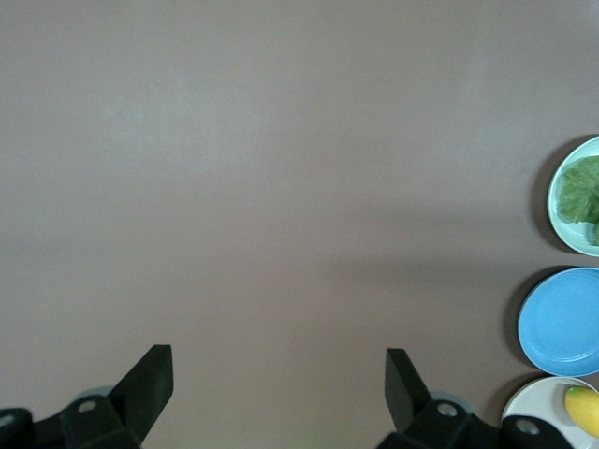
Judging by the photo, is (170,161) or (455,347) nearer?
(170,161)

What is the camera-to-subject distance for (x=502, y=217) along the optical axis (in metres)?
0.601

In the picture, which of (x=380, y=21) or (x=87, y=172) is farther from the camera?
(x=87, y=172)

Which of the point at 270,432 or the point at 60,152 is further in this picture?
the point at 270,432

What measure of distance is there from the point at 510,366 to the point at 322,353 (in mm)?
340

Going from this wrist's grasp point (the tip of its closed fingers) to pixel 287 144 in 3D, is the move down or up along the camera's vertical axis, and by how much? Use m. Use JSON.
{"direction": "up", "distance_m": 0.197}

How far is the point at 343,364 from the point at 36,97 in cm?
67.5

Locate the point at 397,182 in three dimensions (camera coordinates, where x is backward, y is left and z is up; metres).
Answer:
(-0.591, -0.155, 0.075)

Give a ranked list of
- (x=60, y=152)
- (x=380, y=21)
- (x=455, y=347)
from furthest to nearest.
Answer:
(x=455, y=347) → (x=60, y=152) → (x=380, y=21)

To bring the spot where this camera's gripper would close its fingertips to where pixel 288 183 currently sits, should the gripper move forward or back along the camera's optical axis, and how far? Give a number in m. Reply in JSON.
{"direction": "forward", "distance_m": 0.429}

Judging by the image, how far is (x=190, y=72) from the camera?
0.565 m

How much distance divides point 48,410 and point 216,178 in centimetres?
54.0

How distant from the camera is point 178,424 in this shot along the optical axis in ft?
2.199

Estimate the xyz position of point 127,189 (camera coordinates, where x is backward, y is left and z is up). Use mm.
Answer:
(-596, 289, 65)

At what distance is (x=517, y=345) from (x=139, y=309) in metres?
0.670

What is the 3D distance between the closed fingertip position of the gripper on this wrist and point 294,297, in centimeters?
46.6

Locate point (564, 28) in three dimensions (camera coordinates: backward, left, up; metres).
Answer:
(-0.550, -0.400, 0.305)

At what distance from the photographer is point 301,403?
26.03 inches

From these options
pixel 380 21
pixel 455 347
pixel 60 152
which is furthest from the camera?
pixel 455 347

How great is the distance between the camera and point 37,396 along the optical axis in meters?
0.663

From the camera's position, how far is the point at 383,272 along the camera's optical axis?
618mm

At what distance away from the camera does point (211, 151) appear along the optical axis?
23.04 inches

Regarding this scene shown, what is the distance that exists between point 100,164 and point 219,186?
0.198 metres

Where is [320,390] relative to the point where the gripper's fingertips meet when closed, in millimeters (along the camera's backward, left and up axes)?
(-492, -43, -232)

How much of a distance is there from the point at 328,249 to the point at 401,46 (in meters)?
0.339

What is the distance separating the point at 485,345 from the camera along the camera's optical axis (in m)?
0.640

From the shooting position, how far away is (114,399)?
0.116m
